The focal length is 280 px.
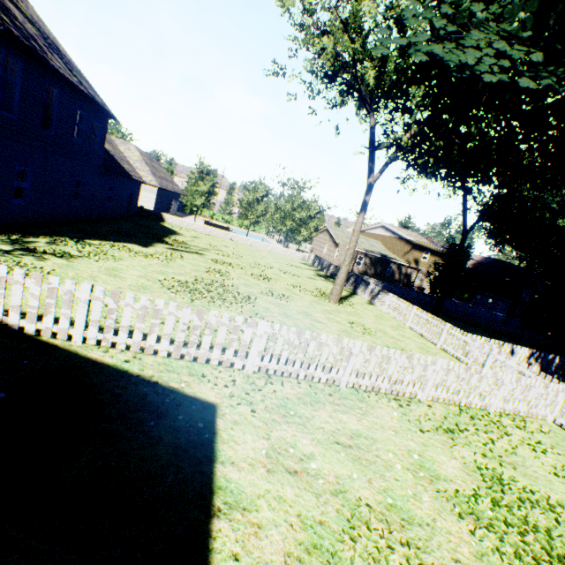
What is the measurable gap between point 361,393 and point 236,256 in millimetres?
17293

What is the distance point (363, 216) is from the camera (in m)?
16.0

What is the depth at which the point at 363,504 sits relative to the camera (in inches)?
160

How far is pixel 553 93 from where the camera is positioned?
12516 mm

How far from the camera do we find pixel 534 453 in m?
6.73

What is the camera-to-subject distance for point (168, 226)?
2842 centimetres

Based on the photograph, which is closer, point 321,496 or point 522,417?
point 321,496

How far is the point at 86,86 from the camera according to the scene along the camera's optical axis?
15.8 m

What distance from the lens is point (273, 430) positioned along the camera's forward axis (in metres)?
4.98

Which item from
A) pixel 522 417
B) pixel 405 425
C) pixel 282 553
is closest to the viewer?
pixel 282 553

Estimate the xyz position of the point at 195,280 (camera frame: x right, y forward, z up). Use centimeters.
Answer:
(-383, 1244, 10)

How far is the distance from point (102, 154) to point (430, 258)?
42.2m

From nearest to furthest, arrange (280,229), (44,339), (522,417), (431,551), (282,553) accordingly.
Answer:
(282,553) < (431,551) < (44,339) < (522,417) < (280,229)

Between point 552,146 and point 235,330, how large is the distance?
1867 centimetres

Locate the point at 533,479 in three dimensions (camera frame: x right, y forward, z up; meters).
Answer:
(5.19, 5.84, -4.08)

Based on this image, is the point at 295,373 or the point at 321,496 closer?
the point at 321,496

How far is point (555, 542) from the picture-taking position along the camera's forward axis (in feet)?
14.6

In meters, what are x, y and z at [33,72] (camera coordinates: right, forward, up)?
(-10.02, 11.39, 8.45)

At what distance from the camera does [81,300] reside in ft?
18.0

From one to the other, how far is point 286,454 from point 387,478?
1760 millimetres

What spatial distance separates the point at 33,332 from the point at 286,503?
18.1 ft

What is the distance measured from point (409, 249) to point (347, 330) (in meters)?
35.1

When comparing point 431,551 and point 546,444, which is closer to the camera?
point 431,551
